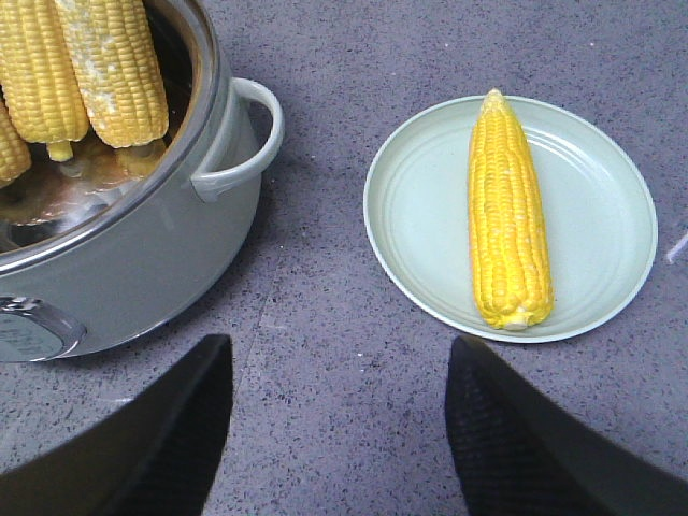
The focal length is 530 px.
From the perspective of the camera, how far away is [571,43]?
1.590ft

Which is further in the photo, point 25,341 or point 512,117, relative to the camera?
point 512,117

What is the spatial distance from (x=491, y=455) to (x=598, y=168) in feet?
1.154

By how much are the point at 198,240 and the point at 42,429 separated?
0.536ft

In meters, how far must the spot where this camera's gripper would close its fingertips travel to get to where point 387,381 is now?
0.235

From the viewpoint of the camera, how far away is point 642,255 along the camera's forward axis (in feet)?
1.159

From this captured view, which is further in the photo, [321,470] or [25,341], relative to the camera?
[321,470]

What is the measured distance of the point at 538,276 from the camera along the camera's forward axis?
1.058 ft

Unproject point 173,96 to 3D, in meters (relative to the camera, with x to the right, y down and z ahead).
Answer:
(-0.119, -0.100, 0.368)

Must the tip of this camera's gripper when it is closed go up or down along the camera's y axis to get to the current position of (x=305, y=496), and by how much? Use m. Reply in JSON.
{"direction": "down", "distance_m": 0.121}

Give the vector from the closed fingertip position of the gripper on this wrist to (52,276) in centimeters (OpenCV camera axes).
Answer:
(-14.1, -1.3, 13.5)

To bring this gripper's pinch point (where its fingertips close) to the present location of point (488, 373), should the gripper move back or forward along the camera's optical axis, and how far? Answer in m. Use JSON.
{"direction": "back", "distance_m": 0.022}

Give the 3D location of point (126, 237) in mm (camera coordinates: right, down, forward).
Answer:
(-108, -2, 263)

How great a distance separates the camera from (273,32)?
50.5 centimetres

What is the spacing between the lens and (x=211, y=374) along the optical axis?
0.321 feet

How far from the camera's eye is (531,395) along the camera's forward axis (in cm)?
9.2

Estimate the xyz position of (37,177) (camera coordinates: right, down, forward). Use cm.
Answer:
(-21.7, -4.4, 37.5)

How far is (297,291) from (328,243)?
4.4cm

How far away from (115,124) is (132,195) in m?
0.105

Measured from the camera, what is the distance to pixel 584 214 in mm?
385

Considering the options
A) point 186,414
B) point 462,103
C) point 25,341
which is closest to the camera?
point 186,414

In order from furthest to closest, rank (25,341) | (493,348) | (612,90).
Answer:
(612,90) → (493,348) → (25,341)

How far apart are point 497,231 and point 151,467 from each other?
0.967ft

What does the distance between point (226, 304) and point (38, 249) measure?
0.146 meters

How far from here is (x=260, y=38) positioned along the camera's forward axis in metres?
0.501

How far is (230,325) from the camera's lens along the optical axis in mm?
367

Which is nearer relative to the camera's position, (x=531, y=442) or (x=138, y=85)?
(x=531, y=442)
